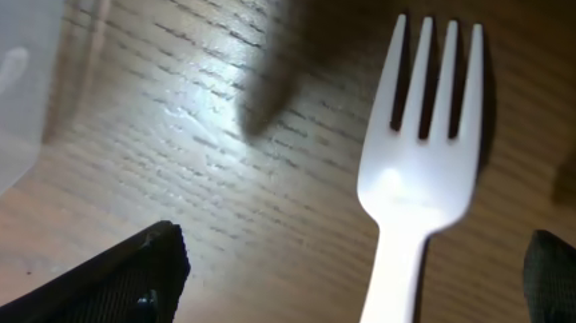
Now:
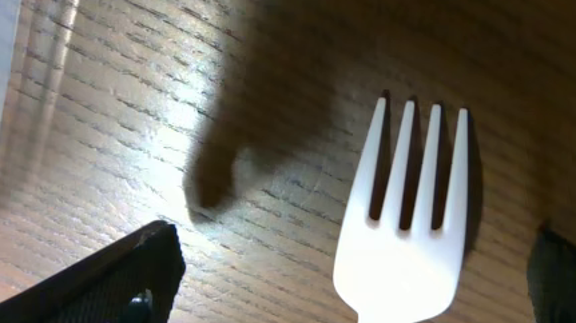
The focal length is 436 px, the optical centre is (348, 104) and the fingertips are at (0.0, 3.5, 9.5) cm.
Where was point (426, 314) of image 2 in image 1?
[442, 224]
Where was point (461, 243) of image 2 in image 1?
[476, 157]
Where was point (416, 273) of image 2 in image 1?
[432, 187]
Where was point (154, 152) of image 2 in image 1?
[190, 76]
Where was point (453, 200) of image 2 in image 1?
[468, 112]
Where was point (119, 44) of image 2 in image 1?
out of view
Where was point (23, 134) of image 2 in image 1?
[73, 62]
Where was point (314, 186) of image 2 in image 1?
[339, 105]
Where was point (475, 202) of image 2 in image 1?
[489, 115]
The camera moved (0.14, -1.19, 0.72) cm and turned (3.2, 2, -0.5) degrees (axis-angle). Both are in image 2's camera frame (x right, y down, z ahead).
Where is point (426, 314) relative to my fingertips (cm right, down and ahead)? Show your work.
Match in image 1: (442, 224)
Lens distortion: small
Without the rotation = (442, 224) rotated by (-3.2, -2, 0.5) degrees = (426, 250)
Disparity in y = 250 - 314 = -64 px
Pixels from centre = 250 - 104 = 146 px
Depth = (focal length * move down - pixels from centre * move ahead) / disparity = (436 * (-1.19) - 146 * 0.72) / (-64) = (-518.84 - 105.12) / (-64) = -623.96 / (-64) = 9.7 cm
Right of the camera = (x - centre x) * depth / focal length = (426 - 348) * 9.7 / 436 = 1.7 cm
Down from the camera = (y - centre y) * depth / focal length = (314 - 104) * 9.7 / 436 = 4.7 cm
Offset = (right, down, depth) - fingertips = (1.7, 4.7, 9.7) - (0.0, 3.5, 9.5) = (1.7, 1.2, 0.2) cm
Would the fingertips close on that exact spot? maybe
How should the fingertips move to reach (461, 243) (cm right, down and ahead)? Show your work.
Match in image 1: (476, 157)
Lens distortion: small
Without the rotation = (476, 157) rotated by (-3.2, -2, 0.5) degrees = (460, 182)
Disparity in y = 182 - 243 = -61 px
Pixels from centre = 182 - 104 = 78 px
Depth = (focal length * move down - pixels from centre * move ahead) / disparity = (436 * (-1.19) - 78 * 0.72) / (-61) = (-518.84 - 56.16) / (-61) = -575 / (-61) = 9.4 cm
Right of the camera = (x - centre x) * depth / focal length = (461 - 348) * 9.4 / 436 = 2.4 cm
Down from the camera = (y - centre y) * depth / focal length = (243 - 104) * 9.4 / 436 = 3.0 cm
Offset = (right, down, depth) - fingertips = (2.4, 3.0, 9.4) - (0.0, 3.5, 9.5) = (2.4, -0.5, -0.1) cm
Would the fingertips close on that exact spot? maybe
